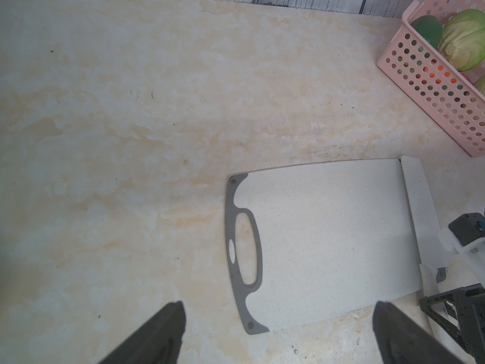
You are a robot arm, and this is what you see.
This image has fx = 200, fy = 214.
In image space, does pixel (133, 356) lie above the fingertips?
no

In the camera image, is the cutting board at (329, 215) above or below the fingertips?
above

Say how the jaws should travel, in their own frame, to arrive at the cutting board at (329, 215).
9.0 cm to the right, 8.5 cm down and 19.2 cm forward

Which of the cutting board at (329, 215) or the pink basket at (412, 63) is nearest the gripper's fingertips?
the cutting board

